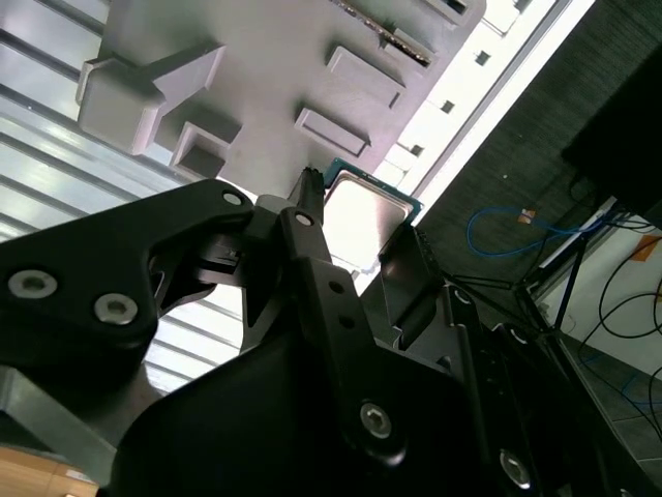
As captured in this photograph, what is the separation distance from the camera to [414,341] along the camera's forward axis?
4.70 inches

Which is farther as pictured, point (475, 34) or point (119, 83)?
point (475, 34)

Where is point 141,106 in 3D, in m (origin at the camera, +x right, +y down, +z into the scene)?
(-0.079, -0.058, 0.170)

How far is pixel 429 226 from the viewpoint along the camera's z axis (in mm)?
1346

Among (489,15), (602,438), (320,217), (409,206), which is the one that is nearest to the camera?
(602,438)

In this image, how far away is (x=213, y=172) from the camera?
1.015 ft

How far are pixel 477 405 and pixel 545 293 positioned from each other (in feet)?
4.632

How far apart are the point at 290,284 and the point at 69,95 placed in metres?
0.314

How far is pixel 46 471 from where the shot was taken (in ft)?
2.660

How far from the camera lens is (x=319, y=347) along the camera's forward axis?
73 millimetres

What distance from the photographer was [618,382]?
170.3cm

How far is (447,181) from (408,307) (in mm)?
236

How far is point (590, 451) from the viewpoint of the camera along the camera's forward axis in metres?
0.085

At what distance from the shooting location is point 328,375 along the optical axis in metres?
0.068

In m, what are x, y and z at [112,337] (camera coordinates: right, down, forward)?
(-0.033, 0.014, 0.061)

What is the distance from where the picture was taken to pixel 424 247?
5.58 inches

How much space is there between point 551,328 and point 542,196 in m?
0.424

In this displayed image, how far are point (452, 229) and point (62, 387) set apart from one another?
4.486 ft

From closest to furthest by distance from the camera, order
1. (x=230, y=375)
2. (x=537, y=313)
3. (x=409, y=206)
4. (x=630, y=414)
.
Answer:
1. (x=230, y=375)
2. (x=409, y=206)
3. (x=537, y=313)
4. (x=630, y=414)

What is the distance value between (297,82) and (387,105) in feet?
0.220

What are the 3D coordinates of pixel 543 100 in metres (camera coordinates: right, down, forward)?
(0.588, -0.400, 1.119)

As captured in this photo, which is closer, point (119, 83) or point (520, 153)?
point (119, 83)
